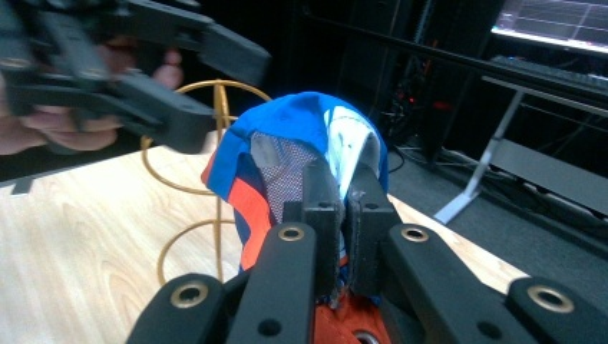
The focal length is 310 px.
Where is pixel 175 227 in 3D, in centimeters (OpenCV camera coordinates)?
(-19.8, 8.5, 48.4)

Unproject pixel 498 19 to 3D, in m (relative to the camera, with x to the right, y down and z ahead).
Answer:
(0.861, -0.676, 1.357)

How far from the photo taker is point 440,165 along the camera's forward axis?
2.017 metres

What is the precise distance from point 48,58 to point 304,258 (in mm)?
148

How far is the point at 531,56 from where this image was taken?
1.370m

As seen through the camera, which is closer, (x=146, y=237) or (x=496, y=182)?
(x=146, y=237)

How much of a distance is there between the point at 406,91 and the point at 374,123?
1.683 ft

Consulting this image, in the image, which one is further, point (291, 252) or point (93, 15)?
point (93, 15)

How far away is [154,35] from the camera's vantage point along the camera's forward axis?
0.585 feet

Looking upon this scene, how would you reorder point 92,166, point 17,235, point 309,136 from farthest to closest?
point 92,166
point 17,235
point 309,136

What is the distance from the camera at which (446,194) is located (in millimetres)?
1778

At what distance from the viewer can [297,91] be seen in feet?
5.652

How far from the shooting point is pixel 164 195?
543 millimetres

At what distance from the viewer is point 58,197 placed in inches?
19.85

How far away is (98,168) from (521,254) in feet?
5.459

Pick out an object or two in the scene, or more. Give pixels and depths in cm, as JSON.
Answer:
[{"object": "lit monitor", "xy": [551, 22], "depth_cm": 126.2}]

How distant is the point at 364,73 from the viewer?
1.536m

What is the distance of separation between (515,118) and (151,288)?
1706 millimetres
